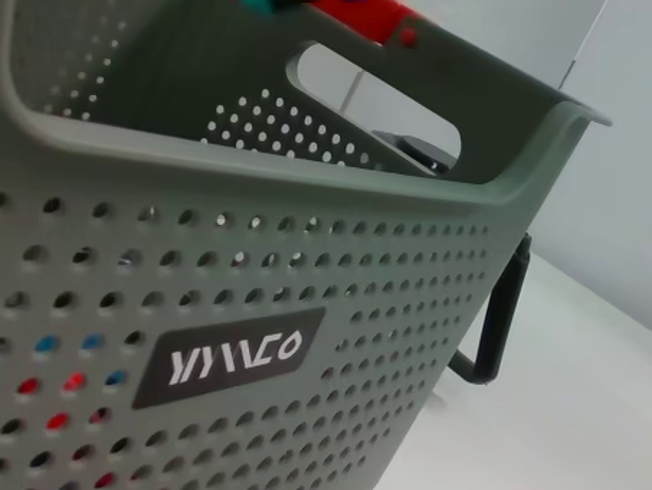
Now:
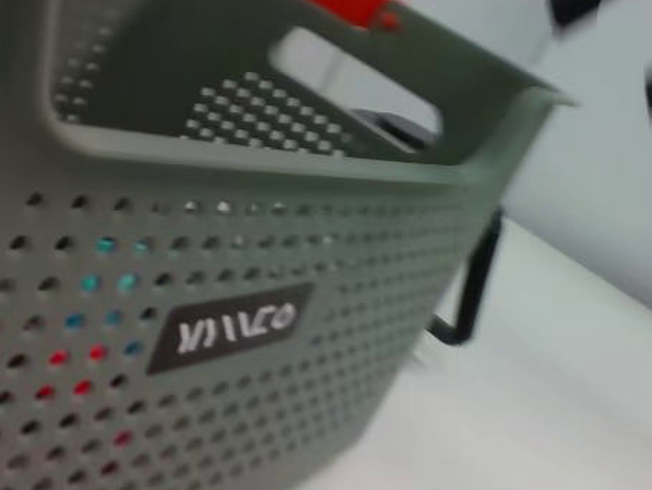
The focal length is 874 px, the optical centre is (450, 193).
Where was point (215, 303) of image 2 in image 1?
[212, 329]
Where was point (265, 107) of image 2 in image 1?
[281, 126]
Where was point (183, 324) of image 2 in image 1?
[176, 352]
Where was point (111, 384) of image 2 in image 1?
[91, 418]
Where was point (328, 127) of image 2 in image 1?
[347, 147]
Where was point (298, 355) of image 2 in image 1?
[307, 389]
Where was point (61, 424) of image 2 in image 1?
[32, 463]
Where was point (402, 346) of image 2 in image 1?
[422, 383]
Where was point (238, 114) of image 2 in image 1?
[253, 133]
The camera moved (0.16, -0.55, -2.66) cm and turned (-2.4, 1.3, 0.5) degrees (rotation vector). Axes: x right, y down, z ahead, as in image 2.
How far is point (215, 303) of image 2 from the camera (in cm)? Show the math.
Same point in image 1: (212, 329)
Lens distortion: small
Without the rotation = (212, 329) rotated by (2.4, -1.3, -0.5) degrees = (193, 295)
Parallax in x = 193 - 215 = -22 px
Pixels from centre = 193 - 450 = -257 px
Depth = (focal length * move right - pixels from centre * move ahead) / parallax = (874 * 0.16 - (-257) * (-2.66)) / (-22) = (139.84 - 683.62) / (-22) = -543.78 / (-22) = 24.7 cm
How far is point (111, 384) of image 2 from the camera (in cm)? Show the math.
Same point in image 1: (91, 418)
Lens distortion: small
Without the rotation = (91, 418) rotated by (2.4, -1.3, -0.5) degrees = (73, 385)
Parallax in x = 73 - 111 = -38 px
Pixels from centre = 73 - 450 = -377 px
Depth = (focal length * move right - pixels from centre * move ahead) / parallax = (874 * 0.16 - (-377) * (-2.66)) / (-38) = (139.84 - 1002.82) / (-38) = -862.98 / (-38) = 22.7 cm
